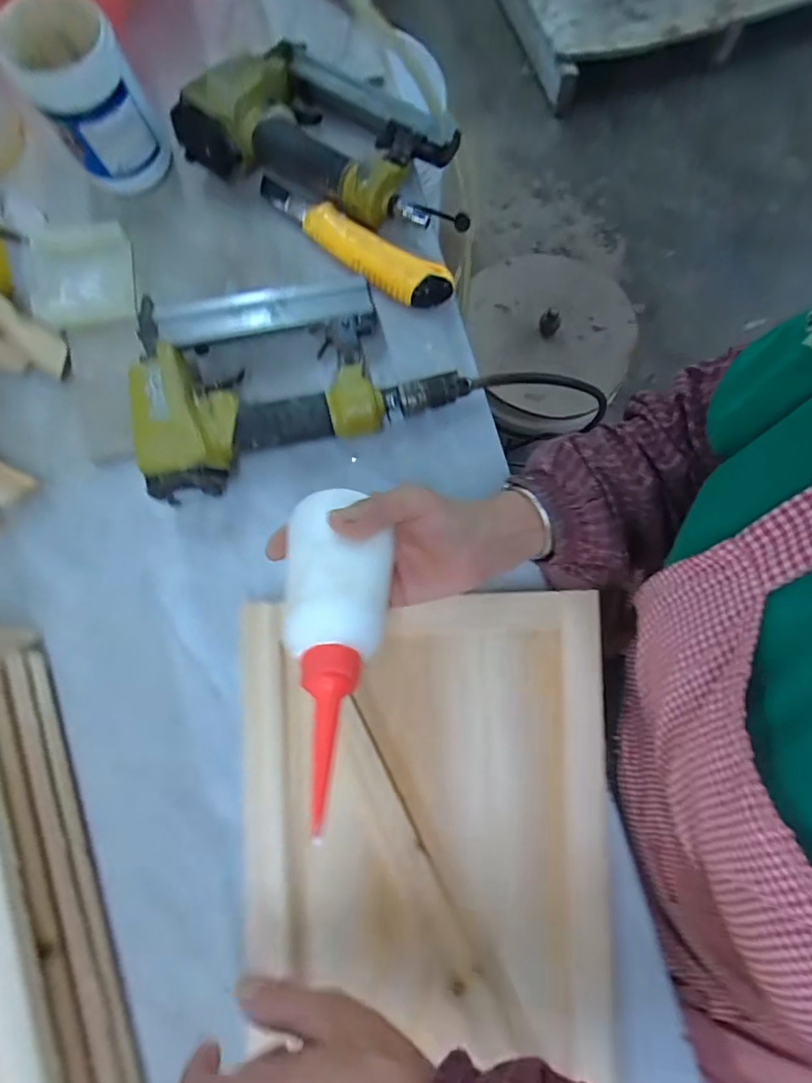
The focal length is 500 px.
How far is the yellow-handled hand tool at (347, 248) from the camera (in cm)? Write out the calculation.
Edge pixels: (259, 191), (451, 298)
Actual span parallel to the image plane ≈ 18.1 cm
Apparent span = √((451 - 259)² + (298 - 191)²) = 220 px
Distance = focal length × actual span / apparent span = 500 × 18.1 / 220 = 41.1 cm
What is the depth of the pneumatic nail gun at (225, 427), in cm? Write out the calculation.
Edge pixels: (139, 312), (475, 389)
Actual span parallel to the image plane ≈ 26.2 cm
Apparent span = √((475 - 139)² + (389 - 312)²) = 345 px
Distance = focal length × actual span / apparent span = 500 × 26.2 / 345 = 38.0 cm
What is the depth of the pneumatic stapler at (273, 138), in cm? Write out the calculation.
Edge pixels: (169, 113), (464, 214)
Actual span parallel to the image plane ≈ 25.7 cm
Apparent span = √((464 - 169)² + (214 - 113)²) = 312 px
Distance = focal length × actual span / apparent span = 500 × 25.7 / 312 = 41.2 cm
